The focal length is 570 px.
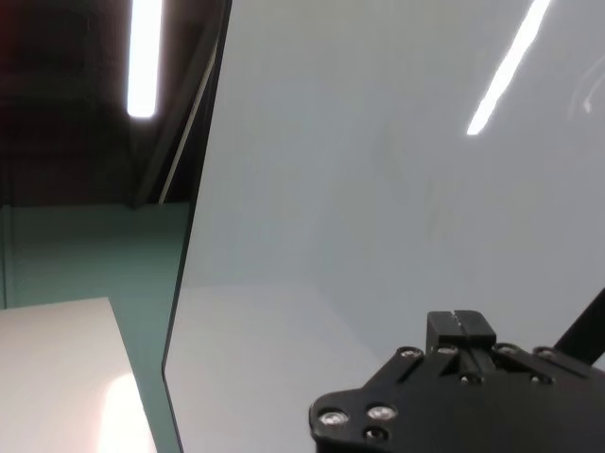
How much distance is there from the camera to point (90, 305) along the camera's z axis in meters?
1.82

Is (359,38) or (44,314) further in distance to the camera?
(44,314)

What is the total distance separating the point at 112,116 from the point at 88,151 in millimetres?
183

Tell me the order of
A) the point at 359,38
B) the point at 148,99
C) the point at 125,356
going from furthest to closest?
the point at 148,99 > the point at 125,356 > the point at 359,38

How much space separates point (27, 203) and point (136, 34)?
3.086ft

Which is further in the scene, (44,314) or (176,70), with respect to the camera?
(176,70)

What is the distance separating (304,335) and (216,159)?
27.0cm

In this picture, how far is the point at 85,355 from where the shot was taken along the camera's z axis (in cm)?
162.9

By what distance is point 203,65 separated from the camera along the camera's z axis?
2094 mm

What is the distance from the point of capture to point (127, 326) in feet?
6.19

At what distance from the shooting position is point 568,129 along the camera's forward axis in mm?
231

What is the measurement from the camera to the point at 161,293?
2.06 m

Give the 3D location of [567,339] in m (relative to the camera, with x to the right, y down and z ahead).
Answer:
(0.104, 0.043, 0.235)

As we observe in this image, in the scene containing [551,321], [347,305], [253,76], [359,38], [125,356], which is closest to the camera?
[551,321]

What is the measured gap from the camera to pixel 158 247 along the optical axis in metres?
2.28

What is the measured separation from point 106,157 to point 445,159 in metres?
2.45

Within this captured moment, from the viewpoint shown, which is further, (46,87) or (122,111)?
(122,111)

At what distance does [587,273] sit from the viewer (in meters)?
0.23

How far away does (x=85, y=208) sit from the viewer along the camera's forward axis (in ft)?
7.83

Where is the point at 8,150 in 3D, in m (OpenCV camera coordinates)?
(-1.211, -0.338, 2.312)

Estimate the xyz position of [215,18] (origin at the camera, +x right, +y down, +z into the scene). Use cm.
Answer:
(-33.4, -75.1, 199.8)

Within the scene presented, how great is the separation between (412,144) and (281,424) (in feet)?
1.01

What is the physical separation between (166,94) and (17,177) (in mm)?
690
